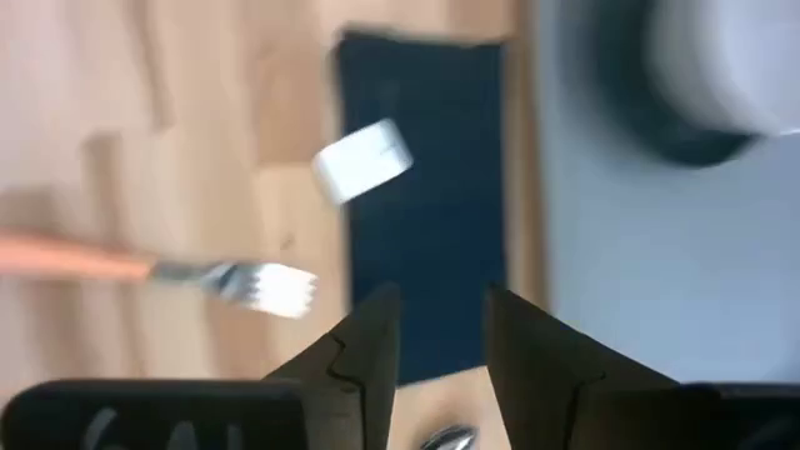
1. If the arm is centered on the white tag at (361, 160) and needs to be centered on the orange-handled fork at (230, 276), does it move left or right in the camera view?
Left.
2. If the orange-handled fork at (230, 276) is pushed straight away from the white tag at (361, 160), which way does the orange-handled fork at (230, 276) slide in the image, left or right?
Left.
